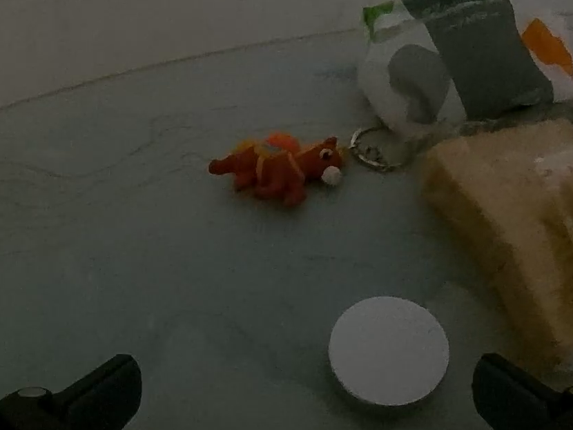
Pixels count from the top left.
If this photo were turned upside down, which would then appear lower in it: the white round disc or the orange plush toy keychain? the orange plush toy keychain
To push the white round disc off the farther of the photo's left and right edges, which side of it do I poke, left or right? right
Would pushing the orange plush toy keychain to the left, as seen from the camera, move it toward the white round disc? no
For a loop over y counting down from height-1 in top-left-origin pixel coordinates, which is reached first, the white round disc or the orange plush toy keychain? the white round disc
